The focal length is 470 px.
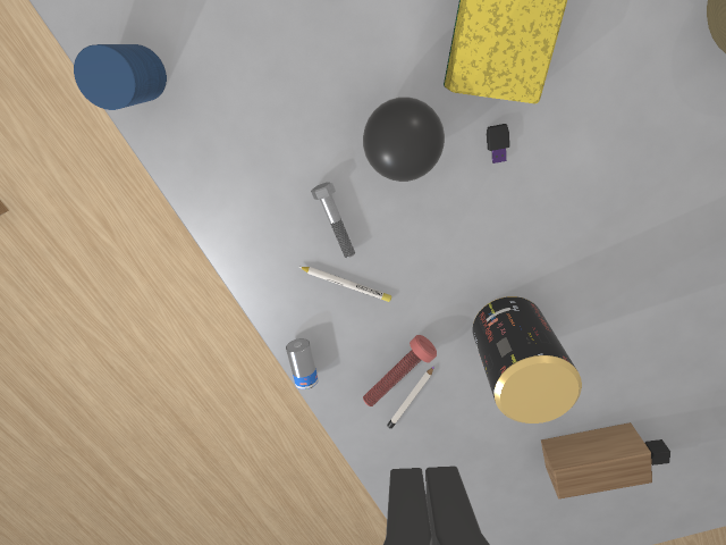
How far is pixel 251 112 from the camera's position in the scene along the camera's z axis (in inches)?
16.19

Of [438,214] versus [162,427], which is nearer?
[438,214]

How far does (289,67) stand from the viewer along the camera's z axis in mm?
395

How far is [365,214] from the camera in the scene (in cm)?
45.0

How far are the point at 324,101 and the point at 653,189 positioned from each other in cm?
31.0

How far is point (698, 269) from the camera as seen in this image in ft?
1.534

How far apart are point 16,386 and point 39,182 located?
0.756 m

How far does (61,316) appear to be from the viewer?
1.447m

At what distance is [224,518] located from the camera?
6.048ft

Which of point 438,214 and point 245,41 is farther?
point 438,214

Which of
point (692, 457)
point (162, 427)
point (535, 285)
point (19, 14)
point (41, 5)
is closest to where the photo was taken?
point (41, 5)

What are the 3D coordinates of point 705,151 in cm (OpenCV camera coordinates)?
(30.4, -10.7, 41.7)

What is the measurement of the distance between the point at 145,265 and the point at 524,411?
1.234 m

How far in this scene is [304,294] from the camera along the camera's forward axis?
1.608 ft

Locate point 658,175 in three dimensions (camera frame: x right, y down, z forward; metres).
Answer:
(0.269, -0.088, 0.427)

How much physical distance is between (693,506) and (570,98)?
567mm

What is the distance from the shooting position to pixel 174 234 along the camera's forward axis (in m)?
1.319

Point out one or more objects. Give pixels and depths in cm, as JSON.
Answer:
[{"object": "bolt", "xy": [334, 216], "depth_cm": 43.6}, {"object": "pen", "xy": [347, 283], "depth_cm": 47.5}, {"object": "ball", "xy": [403, 139], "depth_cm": 35.4}, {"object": "cylinder", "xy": [119, 75], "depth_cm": 34.5}, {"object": "can", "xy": [524, 361], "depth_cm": 39.1}, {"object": "sponge", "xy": [503, 48], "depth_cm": 34.8}]
